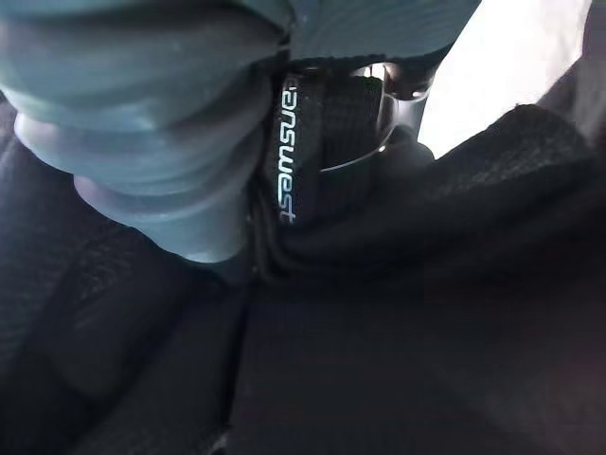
Q1. is the point at (152, 101) nearer to camera compared to the point at (424, 395)
Reply YES or NO.
A1. YES

Q2. Checking: how far is the point at (49, 122) from the point at (118, 81)?
A2. The direct distance between the point at (49, 122) and the point at (118, 81) works out to 1.4 centimetres.

Q3. The point at (118, 81) is how far from the camera?
A3. The distance between the camera and the point at (118, 81) comes out to 3.4 centimetres.

Q4. In this picture, how far from the camera is the point at (49, 122)?
A4. The point at (49, 122) appears at a camera distance of 3.9 centimetres.

Q5. Tell me the distance between the camera and the point at (274, 245).
A5. The distance from the camera to the point at (274, 245) is 7.9 centimetres.

Q6. Find the distance between the point at (424, 395) and the point at (519, 357).
A6. The vector from the point at (424, 395) to the point at (519, 357) has a length of 2.2 centimetres.

Q7. Give me the range from the camera to the point at (401, 99).
A7. The distance from the camera to the point at (401, 99) is 7.3 centimetres.

Q8. How far back from the lens is the point at (519, 357)?
A8. From the lens, the point at (519, 357) is about 6.4 centimetres away.

